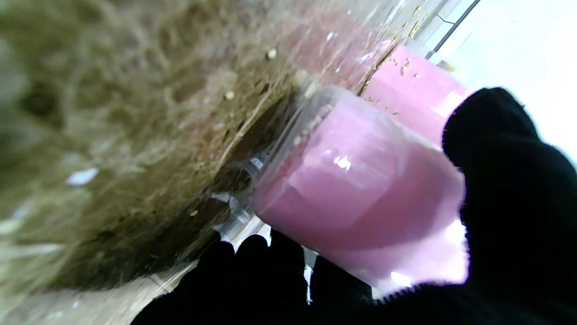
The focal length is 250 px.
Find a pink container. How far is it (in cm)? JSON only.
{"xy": [359, 190], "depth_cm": 7.7}
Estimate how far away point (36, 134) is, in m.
0.034
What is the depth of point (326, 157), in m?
0.075
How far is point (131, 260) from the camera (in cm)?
8.1
